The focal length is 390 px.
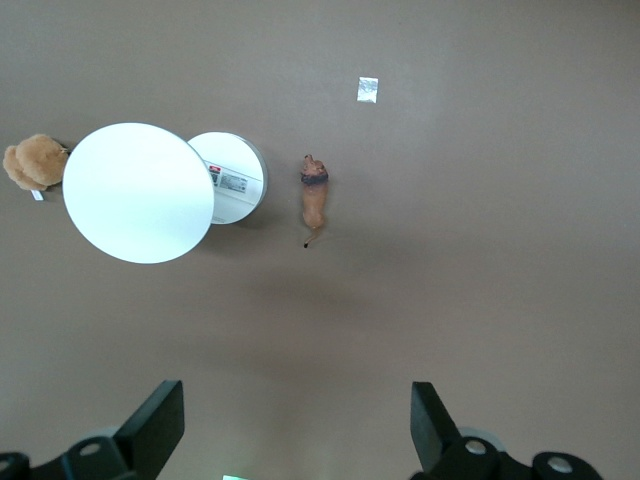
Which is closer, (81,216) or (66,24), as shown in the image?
(81,216)

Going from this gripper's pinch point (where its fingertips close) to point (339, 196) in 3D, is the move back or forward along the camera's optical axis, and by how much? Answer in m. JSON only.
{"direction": "forward", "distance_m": 0.368}

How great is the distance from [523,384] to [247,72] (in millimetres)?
608

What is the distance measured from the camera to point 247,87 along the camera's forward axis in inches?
19.65

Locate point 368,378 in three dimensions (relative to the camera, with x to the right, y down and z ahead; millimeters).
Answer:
(70, 208, 600)

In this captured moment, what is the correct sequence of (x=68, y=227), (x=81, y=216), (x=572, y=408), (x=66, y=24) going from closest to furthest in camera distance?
(x=81, y=216)
(x=66, y=24)
(x=68, y=227)
(x=572, y=408)

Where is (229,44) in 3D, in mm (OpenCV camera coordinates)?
(-118, -253, 487)

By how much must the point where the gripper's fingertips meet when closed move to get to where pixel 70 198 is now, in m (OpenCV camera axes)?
(-0.194, -0.099, 0.147)

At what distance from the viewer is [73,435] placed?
64.1 centimetres

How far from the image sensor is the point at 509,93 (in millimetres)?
494

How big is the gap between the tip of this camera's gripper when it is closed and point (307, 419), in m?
0.508

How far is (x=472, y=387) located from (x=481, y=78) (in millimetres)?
449

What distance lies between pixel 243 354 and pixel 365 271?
0.747ft

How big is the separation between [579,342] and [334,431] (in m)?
0.402

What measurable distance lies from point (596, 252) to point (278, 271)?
45.3 centimetres

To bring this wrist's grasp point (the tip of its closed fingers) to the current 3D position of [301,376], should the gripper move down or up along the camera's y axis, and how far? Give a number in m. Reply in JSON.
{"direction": "down", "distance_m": 0.143}

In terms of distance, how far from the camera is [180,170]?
12.17 inches

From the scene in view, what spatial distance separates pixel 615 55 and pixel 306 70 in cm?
38.6

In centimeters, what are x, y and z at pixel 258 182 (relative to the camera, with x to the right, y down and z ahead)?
(-8.3, -8.0, 50.0)

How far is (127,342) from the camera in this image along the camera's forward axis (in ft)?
1.950

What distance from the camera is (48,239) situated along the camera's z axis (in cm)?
55.5

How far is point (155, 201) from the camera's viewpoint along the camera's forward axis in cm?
31.6

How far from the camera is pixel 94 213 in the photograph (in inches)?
12.44

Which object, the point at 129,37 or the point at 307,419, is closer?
the point at 129,37

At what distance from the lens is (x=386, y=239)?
0.545 metres

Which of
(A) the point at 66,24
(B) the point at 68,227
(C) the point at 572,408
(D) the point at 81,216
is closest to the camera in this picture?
(D) the point at 81,216

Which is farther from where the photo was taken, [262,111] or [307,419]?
[307,419]
